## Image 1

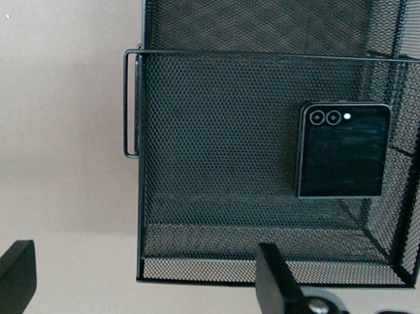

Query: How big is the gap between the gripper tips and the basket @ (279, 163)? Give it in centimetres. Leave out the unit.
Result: 19.0
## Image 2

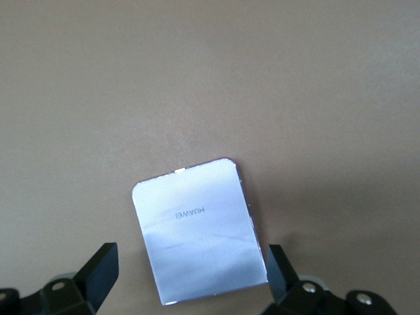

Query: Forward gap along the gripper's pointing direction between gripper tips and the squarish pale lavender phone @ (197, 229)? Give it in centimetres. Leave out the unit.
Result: 0.8
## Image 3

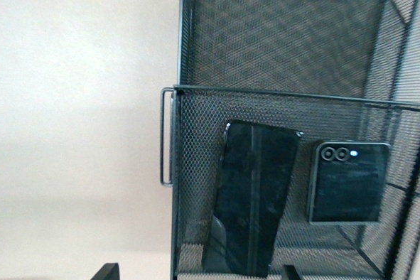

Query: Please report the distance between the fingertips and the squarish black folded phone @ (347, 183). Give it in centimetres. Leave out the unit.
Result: 16.9
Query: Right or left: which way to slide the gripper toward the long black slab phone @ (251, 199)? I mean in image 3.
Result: right
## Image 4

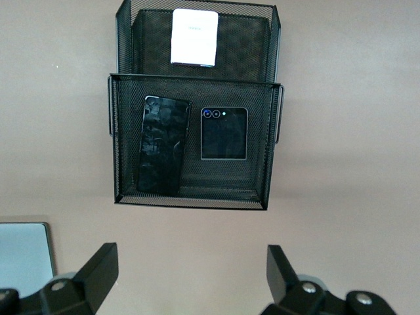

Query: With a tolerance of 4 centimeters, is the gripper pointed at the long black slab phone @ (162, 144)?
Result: no
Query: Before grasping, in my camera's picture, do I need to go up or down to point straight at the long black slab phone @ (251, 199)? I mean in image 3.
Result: up
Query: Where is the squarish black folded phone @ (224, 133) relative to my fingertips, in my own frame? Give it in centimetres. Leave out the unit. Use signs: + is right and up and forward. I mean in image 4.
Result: 3.2, 7.1, 23.7
